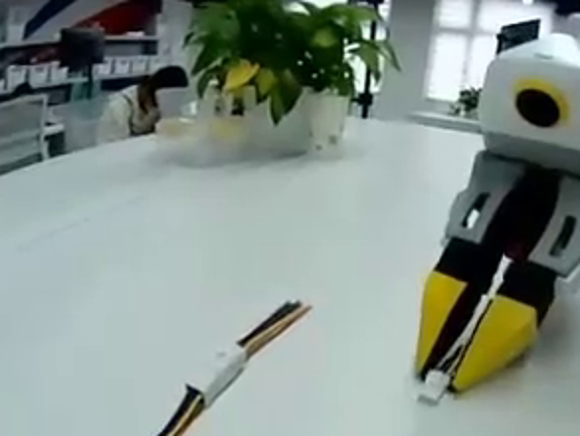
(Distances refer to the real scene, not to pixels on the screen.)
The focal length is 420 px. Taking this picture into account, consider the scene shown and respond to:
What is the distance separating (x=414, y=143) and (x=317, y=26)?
50.2 centimetres

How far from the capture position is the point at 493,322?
0.163 metres

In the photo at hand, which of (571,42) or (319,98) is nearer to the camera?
(571,42)

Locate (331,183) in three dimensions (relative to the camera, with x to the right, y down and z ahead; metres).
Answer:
(0.053, -0.045, 0.550)

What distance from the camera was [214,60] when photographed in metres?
0.731

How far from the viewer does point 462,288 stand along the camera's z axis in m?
0.178

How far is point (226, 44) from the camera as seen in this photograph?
67.9 cm

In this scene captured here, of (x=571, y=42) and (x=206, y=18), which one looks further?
(x=206, y=18)

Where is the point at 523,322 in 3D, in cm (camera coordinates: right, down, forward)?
(9.9, 4.3, 15.5)

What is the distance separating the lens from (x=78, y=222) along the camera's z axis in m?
0.420

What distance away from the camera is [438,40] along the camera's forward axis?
185.20 inches

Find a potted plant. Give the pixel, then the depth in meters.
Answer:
(280, 74), 0.654 meters

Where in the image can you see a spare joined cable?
(193,407)

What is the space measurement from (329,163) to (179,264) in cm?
43.8

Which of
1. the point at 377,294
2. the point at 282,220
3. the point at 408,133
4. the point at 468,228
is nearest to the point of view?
the point at 468,228

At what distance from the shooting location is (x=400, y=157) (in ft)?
2.612

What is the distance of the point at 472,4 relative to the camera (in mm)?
4453

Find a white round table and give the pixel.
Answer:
[28,322]

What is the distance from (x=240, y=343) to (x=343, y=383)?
0.181 feet
